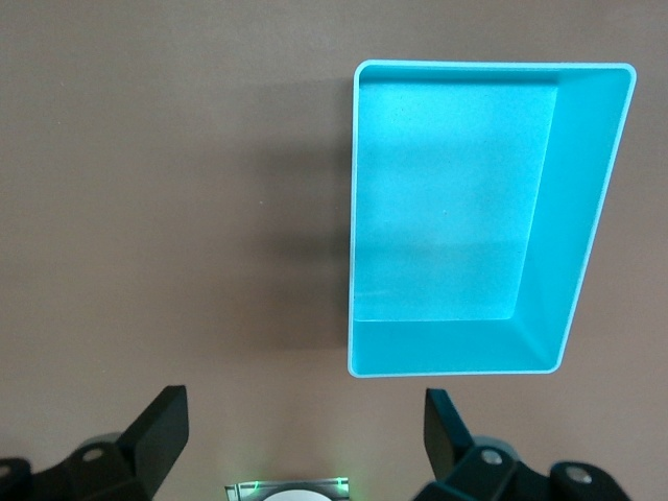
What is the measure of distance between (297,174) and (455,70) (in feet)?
0.642

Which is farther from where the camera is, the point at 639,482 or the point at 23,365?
the point at 639,482

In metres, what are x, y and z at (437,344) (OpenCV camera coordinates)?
(0.124, 0.114, 0.495)

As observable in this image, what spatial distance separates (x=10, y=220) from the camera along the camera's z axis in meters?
0.466

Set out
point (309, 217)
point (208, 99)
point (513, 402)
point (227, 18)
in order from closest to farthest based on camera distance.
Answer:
point (227, 18), point (208, 99), point (309, 217), point (513, 402)

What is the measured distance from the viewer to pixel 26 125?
0.429 m

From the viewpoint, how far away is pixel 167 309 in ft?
1.702

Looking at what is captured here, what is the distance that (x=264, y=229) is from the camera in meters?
0.484

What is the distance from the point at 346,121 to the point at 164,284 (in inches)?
11.74

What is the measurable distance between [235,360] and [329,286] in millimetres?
170

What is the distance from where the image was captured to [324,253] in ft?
1.636

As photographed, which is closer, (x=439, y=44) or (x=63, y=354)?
(x=439, y=44)

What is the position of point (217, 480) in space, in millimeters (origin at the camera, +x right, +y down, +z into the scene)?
(-190, 365, 639)

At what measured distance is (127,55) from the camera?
0.408m

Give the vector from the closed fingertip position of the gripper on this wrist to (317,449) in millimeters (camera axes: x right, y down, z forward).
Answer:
(-18, 245, 458)

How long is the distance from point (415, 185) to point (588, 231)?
18.2cm

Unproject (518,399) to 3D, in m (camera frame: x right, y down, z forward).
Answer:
(0.272, 0.220, 0.601)

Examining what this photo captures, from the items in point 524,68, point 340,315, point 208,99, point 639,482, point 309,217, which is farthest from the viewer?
point 639,482

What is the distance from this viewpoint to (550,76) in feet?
1.353

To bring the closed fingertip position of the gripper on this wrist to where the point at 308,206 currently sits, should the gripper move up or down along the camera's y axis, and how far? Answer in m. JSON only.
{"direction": "up", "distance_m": 0.114}

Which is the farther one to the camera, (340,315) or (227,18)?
(340,315)

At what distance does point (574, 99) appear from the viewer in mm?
410

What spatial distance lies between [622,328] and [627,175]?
0.724 ft

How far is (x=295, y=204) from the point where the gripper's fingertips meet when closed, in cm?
33.3

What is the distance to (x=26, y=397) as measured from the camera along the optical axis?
0.561 metres

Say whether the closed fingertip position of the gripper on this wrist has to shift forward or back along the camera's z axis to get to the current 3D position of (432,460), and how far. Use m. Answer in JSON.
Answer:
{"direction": "back", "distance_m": 0.028}

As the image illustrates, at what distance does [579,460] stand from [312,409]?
1.485 ft
